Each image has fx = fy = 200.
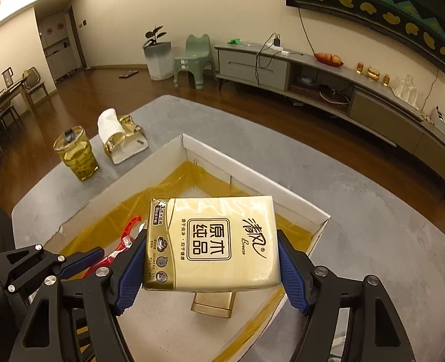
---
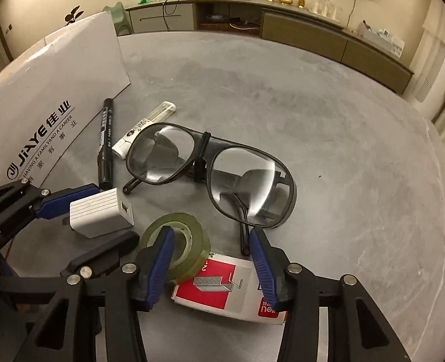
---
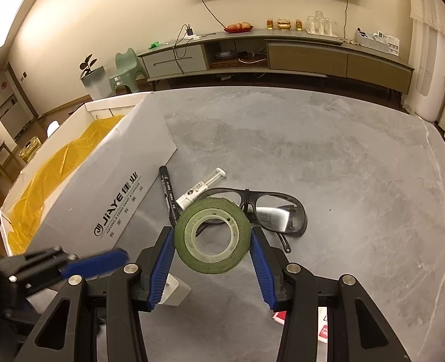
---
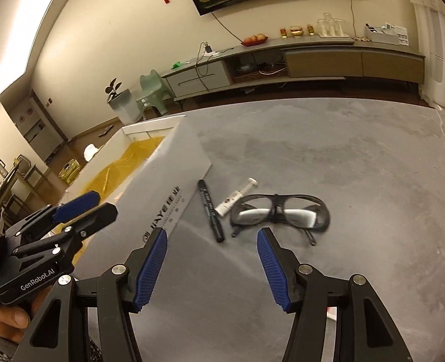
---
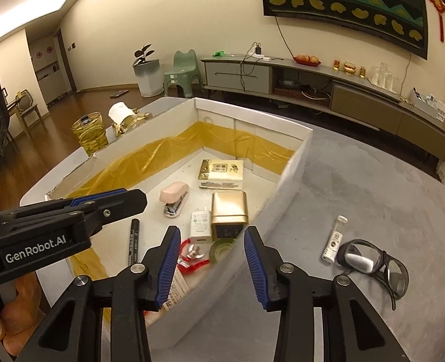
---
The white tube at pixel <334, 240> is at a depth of 0.235 m.
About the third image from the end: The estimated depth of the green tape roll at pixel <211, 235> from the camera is 0.232 m.
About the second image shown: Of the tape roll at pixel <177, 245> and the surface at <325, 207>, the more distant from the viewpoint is the surface at <325, 207>.
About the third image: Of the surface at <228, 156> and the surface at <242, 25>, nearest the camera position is the surface at <228, 156>.
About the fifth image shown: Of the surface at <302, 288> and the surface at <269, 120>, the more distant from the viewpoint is the surface at <269, 120>.
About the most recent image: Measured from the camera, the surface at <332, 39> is 1.075 m away.
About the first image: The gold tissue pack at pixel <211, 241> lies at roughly 0.097 m from the camera.
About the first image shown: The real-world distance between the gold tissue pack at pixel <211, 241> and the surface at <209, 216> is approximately 0.014 m.
